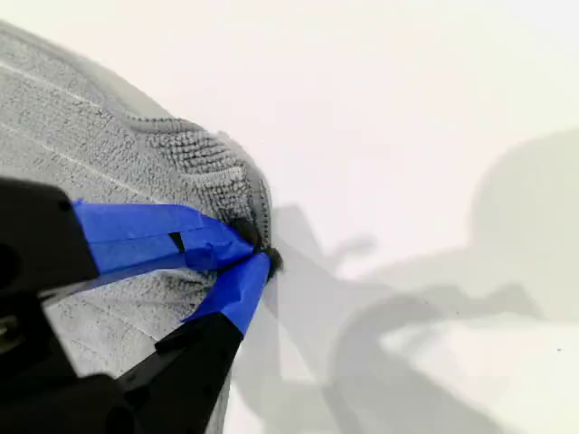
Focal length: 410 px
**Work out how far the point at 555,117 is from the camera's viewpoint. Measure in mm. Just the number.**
100

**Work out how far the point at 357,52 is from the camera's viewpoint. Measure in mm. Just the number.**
115

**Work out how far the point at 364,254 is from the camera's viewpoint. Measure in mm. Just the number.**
132

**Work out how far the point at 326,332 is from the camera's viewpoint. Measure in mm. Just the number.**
148

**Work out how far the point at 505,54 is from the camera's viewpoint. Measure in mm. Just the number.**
101

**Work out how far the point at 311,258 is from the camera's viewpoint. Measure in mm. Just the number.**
140

